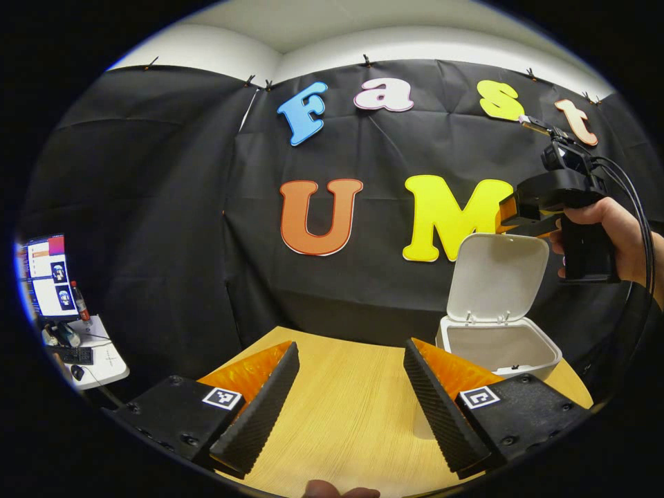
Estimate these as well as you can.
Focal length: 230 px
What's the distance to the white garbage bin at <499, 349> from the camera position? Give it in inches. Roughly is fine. 14 inches
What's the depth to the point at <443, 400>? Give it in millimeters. 63 millimeters
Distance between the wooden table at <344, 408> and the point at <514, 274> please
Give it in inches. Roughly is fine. 22 inches
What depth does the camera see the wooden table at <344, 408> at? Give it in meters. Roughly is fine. 0.45 meters
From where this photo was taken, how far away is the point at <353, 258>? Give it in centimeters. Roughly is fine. 80 centimeters
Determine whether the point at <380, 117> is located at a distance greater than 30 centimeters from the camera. yes
